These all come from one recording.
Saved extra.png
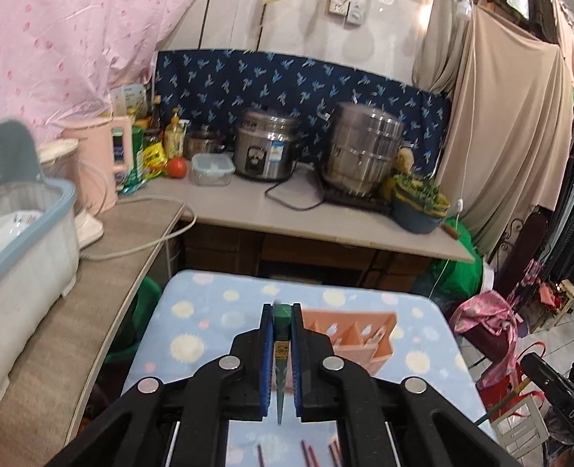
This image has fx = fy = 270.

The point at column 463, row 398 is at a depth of 15 in.
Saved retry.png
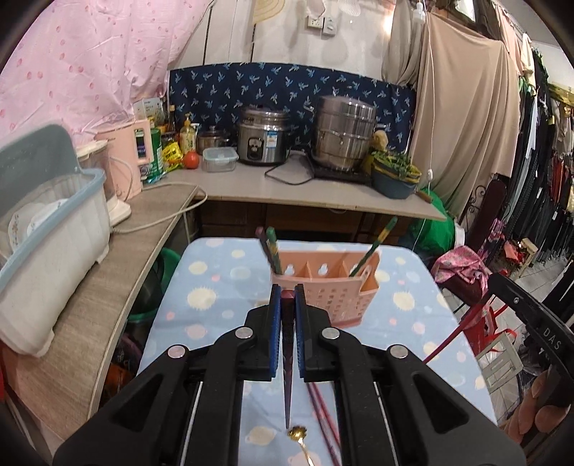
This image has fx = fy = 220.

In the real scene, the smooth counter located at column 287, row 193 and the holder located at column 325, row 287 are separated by 20 in, point to point.
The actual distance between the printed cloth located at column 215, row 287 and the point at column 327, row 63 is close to 52 in.
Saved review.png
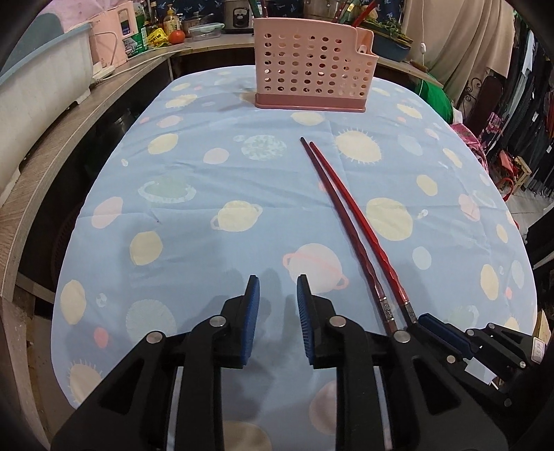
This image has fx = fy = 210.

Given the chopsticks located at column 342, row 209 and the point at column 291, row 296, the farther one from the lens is the chopsticks located at column 342, row 209.
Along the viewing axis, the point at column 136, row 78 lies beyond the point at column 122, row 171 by 3 in.
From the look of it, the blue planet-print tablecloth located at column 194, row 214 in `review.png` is 7 in from the camera.
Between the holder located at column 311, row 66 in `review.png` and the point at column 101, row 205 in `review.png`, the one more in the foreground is the point at column 101, row 205 in `review.png`.
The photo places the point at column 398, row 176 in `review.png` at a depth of 9 in.
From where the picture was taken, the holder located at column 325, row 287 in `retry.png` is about 12 in away.
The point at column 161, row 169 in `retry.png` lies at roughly 30 in from the camera.
